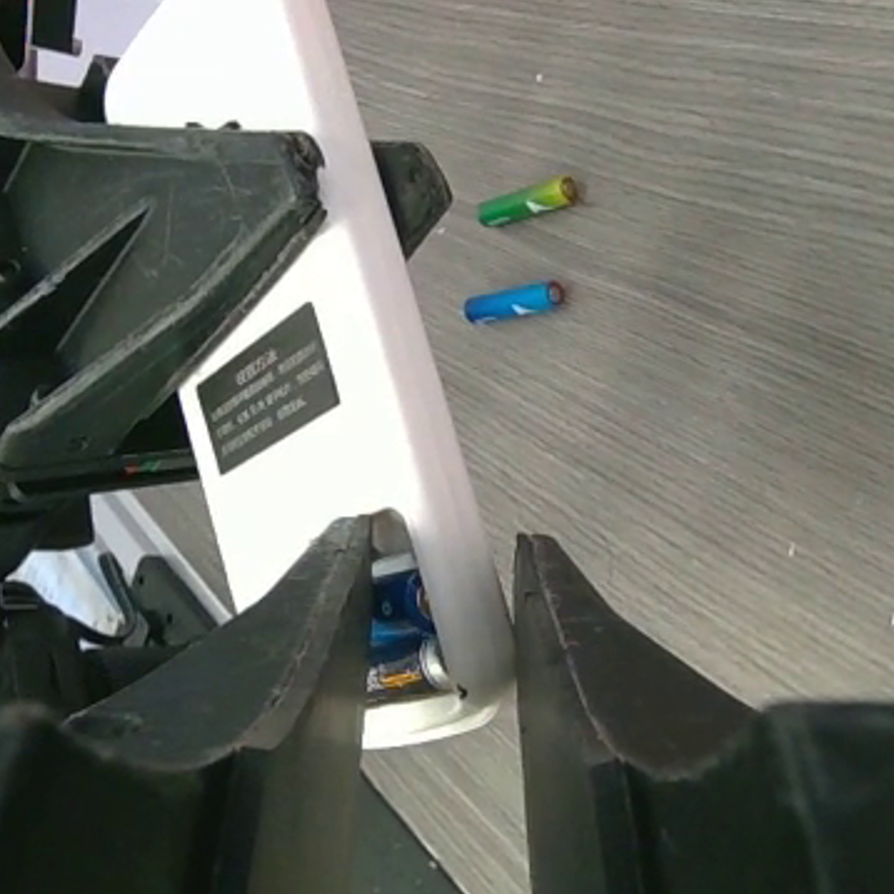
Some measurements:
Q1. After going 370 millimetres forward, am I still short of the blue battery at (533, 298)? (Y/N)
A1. N

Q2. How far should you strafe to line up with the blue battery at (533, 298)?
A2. Should be 1.1 inches right.

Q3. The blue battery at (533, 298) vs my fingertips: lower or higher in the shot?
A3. In the shot, the blue battery at (533, 298) appears higher than the fingertips.

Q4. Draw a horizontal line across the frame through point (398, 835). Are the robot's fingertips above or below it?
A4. The robot's fingertips appear above point (398, 835) in the frame.

